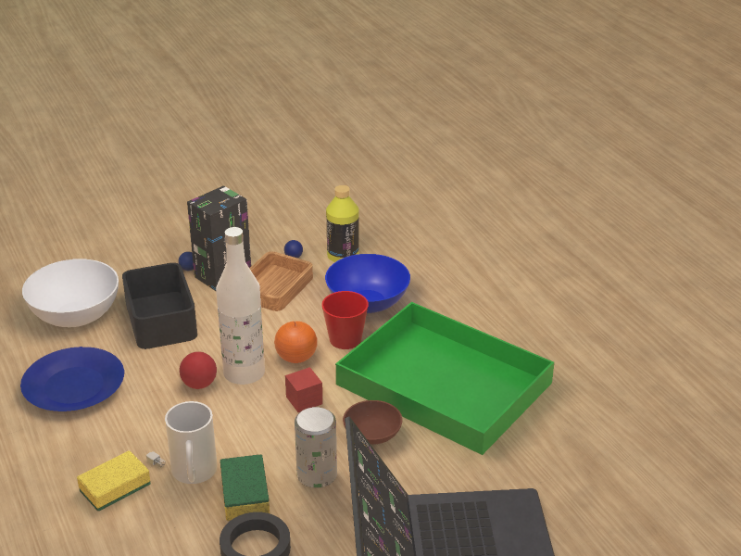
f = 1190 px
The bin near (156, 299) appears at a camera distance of 2.36m.
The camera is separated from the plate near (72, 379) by 2.15m.
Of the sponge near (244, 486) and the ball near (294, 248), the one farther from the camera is the ball.
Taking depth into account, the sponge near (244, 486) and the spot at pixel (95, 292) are 0.66m apart.
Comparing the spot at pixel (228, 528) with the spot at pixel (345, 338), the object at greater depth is the spot at pixel (345, 338).
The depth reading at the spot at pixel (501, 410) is 2.08m.
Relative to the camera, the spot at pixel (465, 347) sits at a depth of 2.23m.
